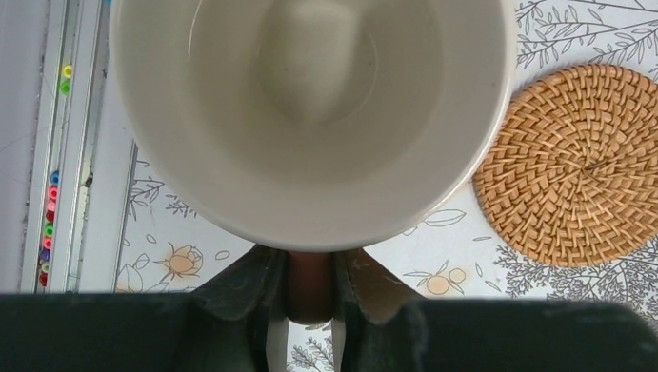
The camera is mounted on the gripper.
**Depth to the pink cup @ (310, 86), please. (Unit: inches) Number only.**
5.2

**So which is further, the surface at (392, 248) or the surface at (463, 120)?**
surface at (392, 248)

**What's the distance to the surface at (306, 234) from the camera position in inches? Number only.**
3.5

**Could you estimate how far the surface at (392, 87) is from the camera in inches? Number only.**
4.4

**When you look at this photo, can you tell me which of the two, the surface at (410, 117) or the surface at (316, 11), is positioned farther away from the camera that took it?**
surface at (316, 11)

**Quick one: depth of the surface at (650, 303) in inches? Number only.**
8.5

